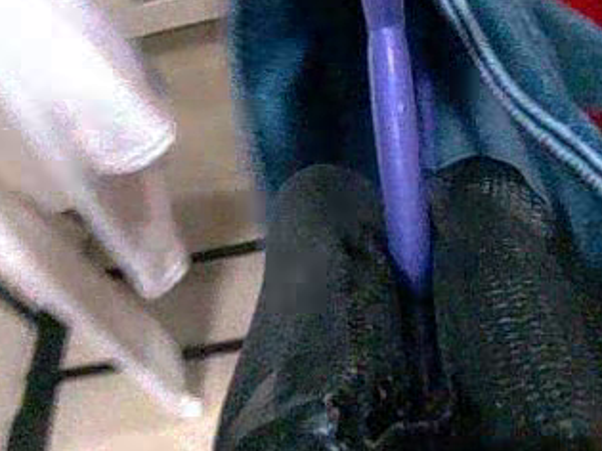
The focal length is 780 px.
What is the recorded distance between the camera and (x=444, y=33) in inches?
4.16

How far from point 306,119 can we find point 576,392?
0.266 ft

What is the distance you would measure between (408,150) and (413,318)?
18 millimetres

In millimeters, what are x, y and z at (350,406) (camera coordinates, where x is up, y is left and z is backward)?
(-13, -4, -58)

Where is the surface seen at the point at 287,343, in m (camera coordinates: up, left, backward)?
(-0.009, 0.001, -0.064)

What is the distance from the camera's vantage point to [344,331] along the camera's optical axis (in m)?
0.063

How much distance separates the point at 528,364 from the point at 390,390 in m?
0.011

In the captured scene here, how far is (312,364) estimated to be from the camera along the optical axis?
2.39 inches

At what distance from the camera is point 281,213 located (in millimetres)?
87

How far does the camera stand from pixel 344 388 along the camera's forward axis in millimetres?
58

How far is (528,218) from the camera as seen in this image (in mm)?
78

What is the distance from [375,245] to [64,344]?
998 mm

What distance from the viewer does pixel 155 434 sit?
3.015 feet

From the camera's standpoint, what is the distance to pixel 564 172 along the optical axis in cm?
8.6

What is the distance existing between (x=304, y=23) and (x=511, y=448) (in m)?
0.082

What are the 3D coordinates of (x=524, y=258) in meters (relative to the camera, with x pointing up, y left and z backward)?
(-0.003, -0.020, -0.068)

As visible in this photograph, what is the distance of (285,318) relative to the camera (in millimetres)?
66
